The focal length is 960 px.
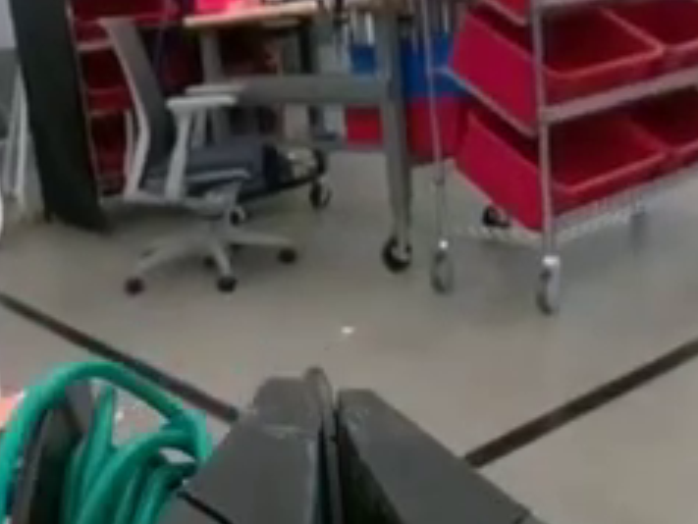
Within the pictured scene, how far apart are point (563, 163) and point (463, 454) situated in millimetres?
1218

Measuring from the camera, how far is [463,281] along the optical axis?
3.311m

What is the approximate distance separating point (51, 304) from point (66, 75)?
4.542 ft

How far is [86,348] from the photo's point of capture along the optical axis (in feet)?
9.884

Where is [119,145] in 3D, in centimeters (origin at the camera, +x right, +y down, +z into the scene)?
(-112.9, -56.6, 453.6)

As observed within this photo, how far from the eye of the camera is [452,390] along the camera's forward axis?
2.478 metres

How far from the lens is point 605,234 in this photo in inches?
144.72

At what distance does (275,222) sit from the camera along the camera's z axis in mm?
4317

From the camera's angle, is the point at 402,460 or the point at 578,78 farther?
the point at 578,78

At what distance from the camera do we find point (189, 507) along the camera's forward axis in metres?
0.072

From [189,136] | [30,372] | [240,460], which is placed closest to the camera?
[240,460]

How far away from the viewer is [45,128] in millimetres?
4566

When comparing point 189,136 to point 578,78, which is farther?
point 189,136

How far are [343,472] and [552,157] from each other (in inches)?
119.22

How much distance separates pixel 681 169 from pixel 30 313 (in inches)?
91.41

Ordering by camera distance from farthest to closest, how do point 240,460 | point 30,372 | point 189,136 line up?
point 189,136, point 30,372, point 240,460

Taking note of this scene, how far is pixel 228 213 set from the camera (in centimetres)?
360.7

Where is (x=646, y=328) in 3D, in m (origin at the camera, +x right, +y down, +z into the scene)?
(0.818, 0.186, 2.782)

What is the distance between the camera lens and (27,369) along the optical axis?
2879 mm

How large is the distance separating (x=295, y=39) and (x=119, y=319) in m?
1.349

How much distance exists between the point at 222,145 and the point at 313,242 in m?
0.581

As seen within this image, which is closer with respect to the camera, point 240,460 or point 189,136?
point 240,460

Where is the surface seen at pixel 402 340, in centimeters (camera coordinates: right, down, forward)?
(14.3, 23.0, 283.8)
